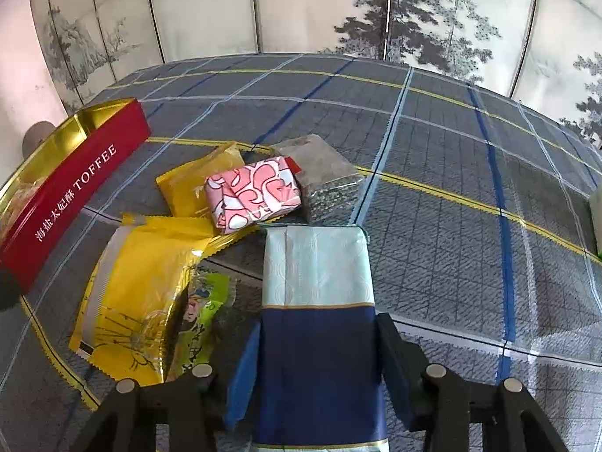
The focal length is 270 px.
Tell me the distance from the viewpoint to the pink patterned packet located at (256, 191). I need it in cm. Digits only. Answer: 13.7
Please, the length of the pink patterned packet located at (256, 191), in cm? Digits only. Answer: 4.8
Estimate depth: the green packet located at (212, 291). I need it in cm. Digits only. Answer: 11.8
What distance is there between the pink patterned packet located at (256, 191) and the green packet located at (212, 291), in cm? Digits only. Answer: 5.5
